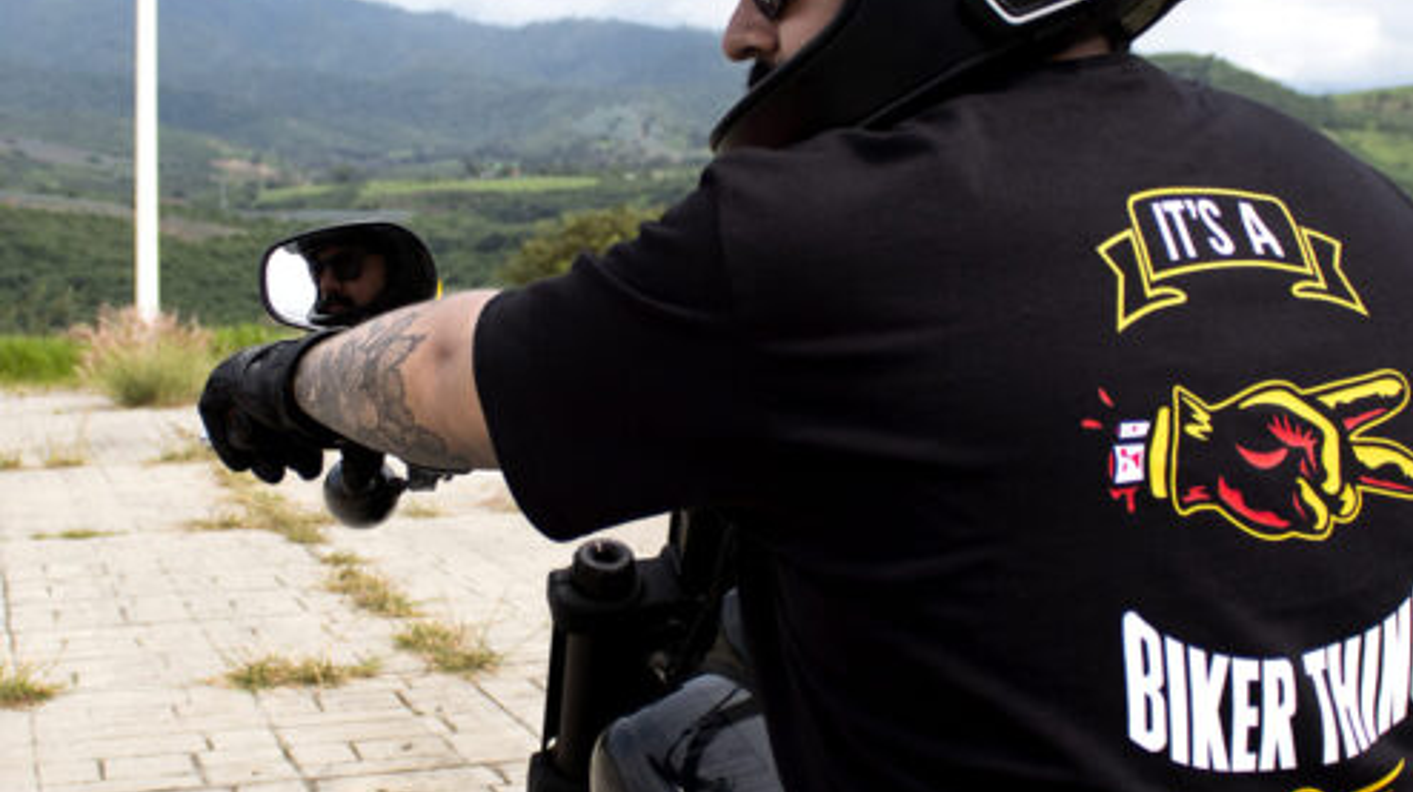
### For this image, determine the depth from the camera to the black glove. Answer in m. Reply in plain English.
Around 1.92 meters.

